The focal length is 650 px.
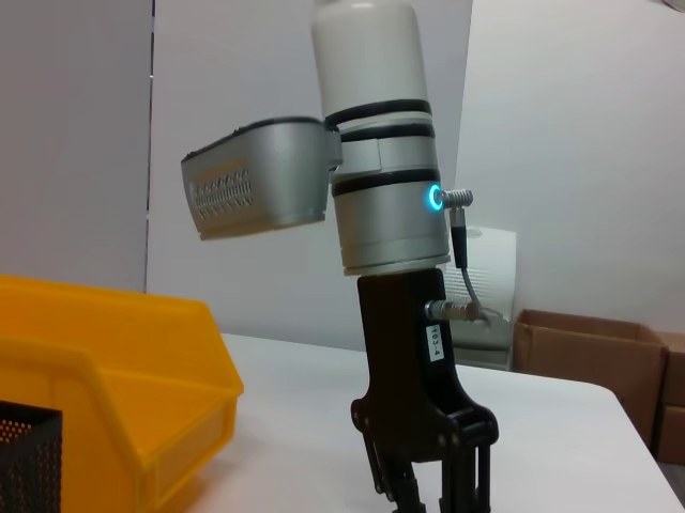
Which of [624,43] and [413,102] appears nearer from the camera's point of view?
[413,102]

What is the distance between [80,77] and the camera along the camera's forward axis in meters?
0.70

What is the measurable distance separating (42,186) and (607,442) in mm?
588

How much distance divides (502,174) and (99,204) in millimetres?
2067

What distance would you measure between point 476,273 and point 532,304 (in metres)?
0.31

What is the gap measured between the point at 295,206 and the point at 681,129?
8.417 feet

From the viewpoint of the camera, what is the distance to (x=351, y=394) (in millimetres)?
658

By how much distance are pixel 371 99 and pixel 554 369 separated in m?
2.27

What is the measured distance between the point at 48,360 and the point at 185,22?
0.60 meters

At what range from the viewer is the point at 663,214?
2.51 m

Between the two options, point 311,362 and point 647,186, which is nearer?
point 311,362

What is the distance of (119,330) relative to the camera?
0.49 metres

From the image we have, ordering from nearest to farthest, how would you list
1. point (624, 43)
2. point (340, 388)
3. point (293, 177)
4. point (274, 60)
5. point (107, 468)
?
point (293, 177) → point (107, 468) → point (340, 388) → point (274, 60) → point (624, 43)

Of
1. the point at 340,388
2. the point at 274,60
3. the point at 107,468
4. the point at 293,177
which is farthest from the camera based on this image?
the point at 274,60

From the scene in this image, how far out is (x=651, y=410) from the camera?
2.35 meters

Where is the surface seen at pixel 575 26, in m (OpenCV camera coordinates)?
(0.897, -0.876, 2.464)

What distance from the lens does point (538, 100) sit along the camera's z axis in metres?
2.52

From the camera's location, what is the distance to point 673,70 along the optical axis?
2.43 metres

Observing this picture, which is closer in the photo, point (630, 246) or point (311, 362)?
point (311, 362)

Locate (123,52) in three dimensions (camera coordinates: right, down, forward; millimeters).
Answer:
(-251, -246, 780)

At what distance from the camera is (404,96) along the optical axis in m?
0.33

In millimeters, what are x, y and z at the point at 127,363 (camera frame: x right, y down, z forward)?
(-154, 78, 487)

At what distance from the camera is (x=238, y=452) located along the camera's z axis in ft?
1.67
